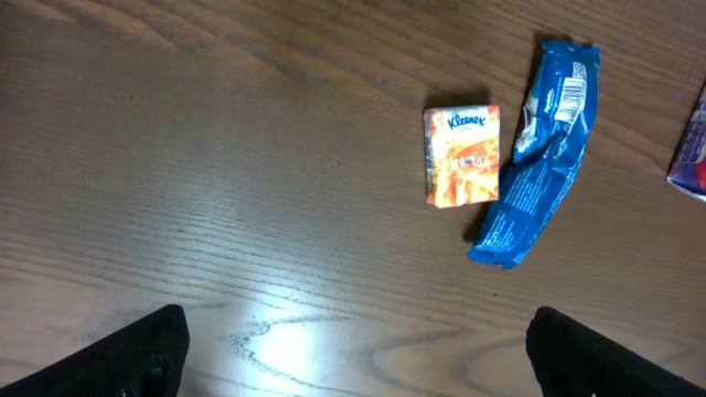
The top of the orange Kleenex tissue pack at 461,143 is 3.2 centimetres above the tabletop.
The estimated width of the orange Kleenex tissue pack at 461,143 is 5.5 centimetres.
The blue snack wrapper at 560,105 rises 3.7 centimetres from the tabletop.
